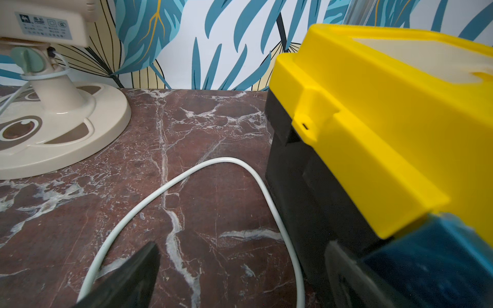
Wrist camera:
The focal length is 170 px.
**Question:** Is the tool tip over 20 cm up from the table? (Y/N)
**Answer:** N

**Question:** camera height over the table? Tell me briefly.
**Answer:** It's 20.6 cm up.

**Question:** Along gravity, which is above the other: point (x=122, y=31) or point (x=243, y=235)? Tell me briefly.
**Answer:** It's point (x=122, y=31).

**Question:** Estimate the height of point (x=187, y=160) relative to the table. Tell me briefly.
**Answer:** It's 0.0 cm up.

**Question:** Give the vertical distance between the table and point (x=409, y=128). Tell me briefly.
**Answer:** Its height is 16.8 cm.

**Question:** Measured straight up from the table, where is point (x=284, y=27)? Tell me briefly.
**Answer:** It's 12.1 cm up.

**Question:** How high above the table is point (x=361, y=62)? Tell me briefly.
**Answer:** Its height is 17.8 cm.

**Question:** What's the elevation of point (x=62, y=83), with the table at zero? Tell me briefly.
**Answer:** It's 6.9 cm up.

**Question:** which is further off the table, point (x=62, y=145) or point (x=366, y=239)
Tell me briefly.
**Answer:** It's point (x=366, y=239).

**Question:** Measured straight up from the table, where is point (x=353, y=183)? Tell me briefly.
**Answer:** Its height is 14.0 cm.

